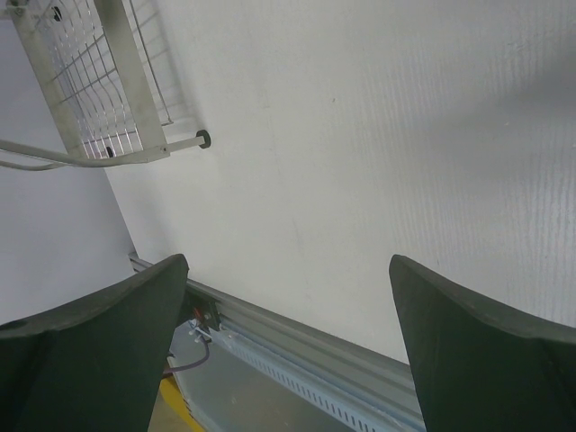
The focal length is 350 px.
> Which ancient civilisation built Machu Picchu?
The Inca
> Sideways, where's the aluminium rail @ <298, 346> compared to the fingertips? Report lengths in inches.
right 0.6 inches
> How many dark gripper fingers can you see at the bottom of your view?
Two
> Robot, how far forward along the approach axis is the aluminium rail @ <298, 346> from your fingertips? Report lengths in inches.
3.6 inches
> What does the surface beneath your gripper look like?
A plain, pale, flat surface
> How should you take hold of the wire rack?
Grip its frame gently, not the thin wires
